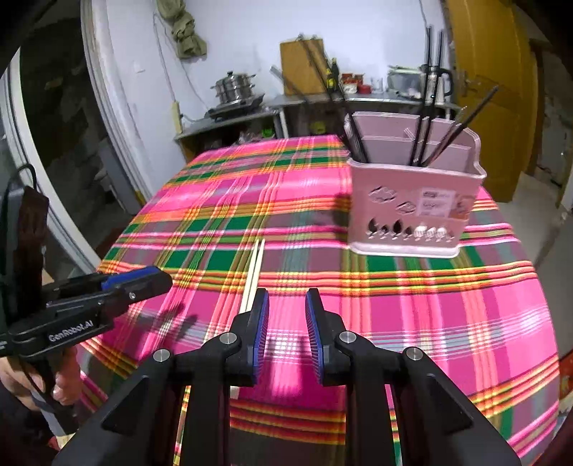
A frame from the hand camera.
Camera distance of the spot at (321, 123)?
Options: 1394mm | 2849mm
1394mm
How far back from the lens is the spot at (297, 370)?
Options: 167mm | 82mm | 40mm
167mm
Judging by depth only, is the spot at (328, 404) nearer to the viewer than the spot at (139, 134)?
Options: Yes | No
Yes
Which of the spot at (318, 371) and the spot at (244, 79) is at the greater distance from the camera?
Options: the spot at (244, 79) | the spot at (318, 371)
the spot at (244, 79)
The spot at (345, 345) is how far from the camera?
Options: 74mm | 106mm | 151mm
74mm
